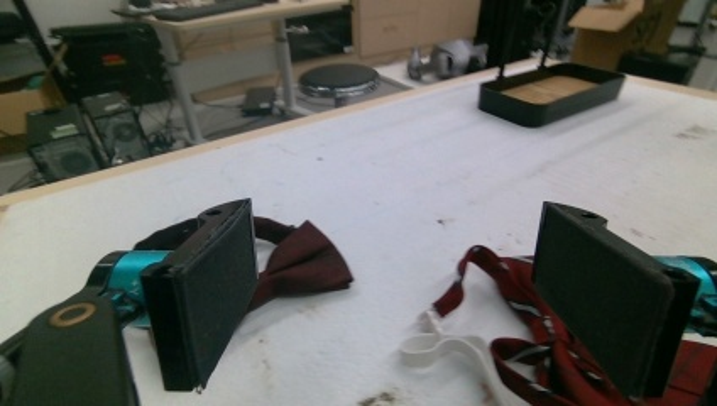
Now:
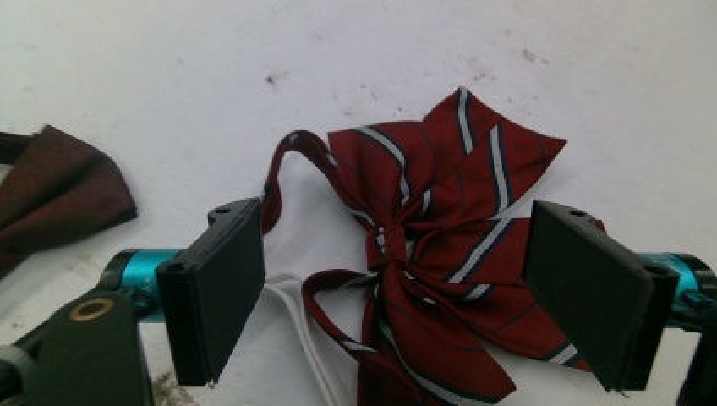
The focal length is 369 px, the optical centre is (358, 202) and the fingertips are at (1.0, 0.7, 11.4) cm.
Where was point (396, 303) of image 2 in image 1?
[569, 370]
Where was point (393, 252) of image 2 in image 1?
[558, 334]
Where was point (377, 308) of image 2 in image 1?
[551, 376]
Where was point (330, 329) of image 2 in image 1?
[516, 375]
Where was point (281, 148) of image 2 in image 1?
[470, 253]
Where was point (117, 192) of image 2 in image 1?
[342, 266]
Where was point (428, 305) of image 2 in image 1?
[595, 379]
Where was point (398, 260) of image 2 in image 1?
[563, 341]
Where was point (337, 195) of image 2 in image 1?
[501, 296]
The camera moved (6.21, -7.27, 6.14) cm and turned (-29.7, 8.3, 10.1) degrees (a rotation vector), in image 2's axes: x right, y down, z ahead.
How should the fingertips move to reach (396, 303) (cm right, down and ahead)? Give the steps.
In image 1: (569, 370)
Lens distortion: small
Without the rotation = (569, 370) rotated by (29.7, -8.3, -10.1) degrees = (499, 135)
Shift in y = 135 − 303 = -168 px
Pixels from centre = 135 − 202 = -67 px
Depth = (focal length × move down − pixels from centre × move ahead) / shift = (369 × (-7.27) − (-67) × 6.14) / (-168) = (-2682.63 − (-411.38)) / (-168) = -2271.25 / (-168) = 13.5 cm
Right of the camera = (x − centre x) × depth / focal length = (396 − 358) × 13.5 / 369 = 1.4 cm
Down from the camera = (y − centre y) × depth / focal length = (303 − 202) × 13.5 / 369 = 3.7 cm
From the fingertips = (right, down, depth) − fingertips = (1.4, 3.7, 13.5) − (1.0, 0.7, 11.4) = (0.4, 3.0, 2.1) cm
Is that point where the fingertips would close? no
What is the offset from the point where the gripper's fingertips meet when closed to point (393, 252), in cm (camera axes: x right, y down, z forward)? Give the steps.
In image 1: (558, 334)
Lens distortion: small
Without the rotation = (558, 334) rotated by (29.7, -8.3, -10.1) degrees = (491, 106)
Shift in y = 106 − 252 = -146 px
Pixels from centre = 106 − 202 = -96 px
Depth = (focal length × move down − pixels from centre × move ahead) / shift = (369 × (-7.27) − (-96) × 6.14) / (-146) = (-2682.63 − (-589.44)) / (-146) = -2093.19 / (-146) = 14.3 cm
Right of the camera = (x − centre x) × depth / focal length = (393 − 358) × 14.3 / 369 = 1.4 cm
Down from the camera = (y − centre y) × depth / focal length = (252 − 202) × 14.3 / 369 = 1.9 cm
From the fingertips = (right, down, depth) − fingertips = (1.4, 1.9, 14.3) − (1.0, 0.7, 11.4) = (0.4, 1.2, 2.9) cm
Is that point where the fingertips would close? no
